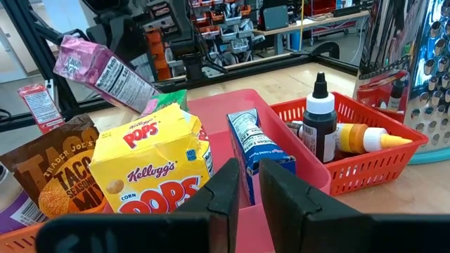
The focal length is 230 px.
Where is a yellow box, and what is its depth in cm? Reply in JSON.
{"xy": [152, 162], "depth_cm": 13.6}
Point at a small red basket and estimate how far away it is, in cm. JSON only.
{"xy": [368, 169], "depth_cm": 22.1}
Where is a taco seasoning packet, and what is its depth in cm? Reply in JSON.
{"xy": [47, 164], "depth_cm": 18.0}
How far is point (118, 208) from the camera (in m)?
0.14
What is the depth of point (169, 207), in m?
0.15
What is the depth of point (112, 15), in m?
0.33
